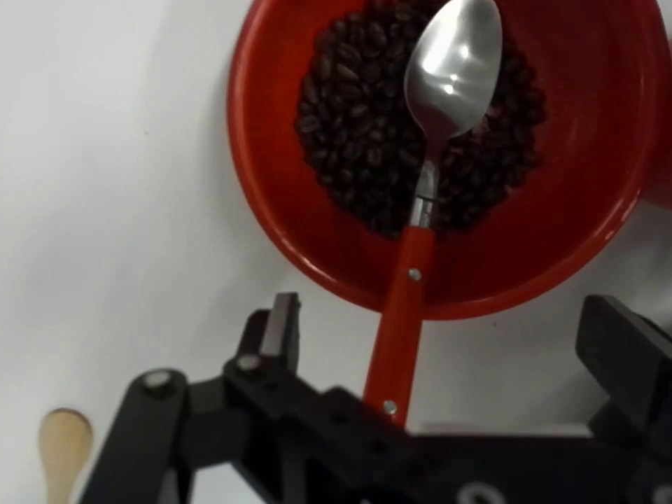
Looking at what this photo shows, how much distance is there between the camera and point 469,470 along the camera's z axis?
0.252 ft

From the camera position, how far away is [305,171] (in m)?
0.232

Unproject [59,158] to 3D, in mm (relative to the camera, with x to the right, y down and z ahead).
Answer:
(-141, -48, 263)

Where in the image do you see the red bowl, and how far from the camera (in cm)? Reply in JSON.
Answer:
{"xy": [620, 176], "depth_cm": 18.5}

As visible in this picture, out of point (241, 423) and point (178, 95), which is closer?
point (241, 423)

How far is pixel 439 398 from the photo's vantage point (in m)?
0.276

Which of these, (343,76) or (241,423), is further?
(343,76)

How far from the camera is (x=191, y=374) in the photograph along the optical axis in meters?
0.280

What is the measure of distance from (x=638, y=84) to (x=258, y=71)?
0.142 m

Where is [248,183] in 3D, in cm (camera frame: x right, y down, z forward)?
(-3.4, -2.7, 20.0)

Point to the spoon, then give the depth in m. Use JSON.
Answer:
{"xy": [401, 316], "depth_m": 0.177}

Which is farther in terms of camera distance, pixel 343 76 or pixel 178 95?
pixel 178 95

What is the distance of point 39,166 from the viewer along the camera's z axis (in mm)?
264

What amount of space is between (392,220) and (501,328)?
88 millimetres

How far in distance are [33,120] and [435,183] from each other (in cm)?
20.3

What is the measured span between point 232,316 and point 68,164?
114mm

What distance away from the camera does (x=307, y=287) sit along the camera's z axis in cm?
26.7

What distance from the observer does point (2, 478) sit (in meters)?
0.300

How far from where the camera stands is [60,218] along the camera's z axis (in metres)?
0.268
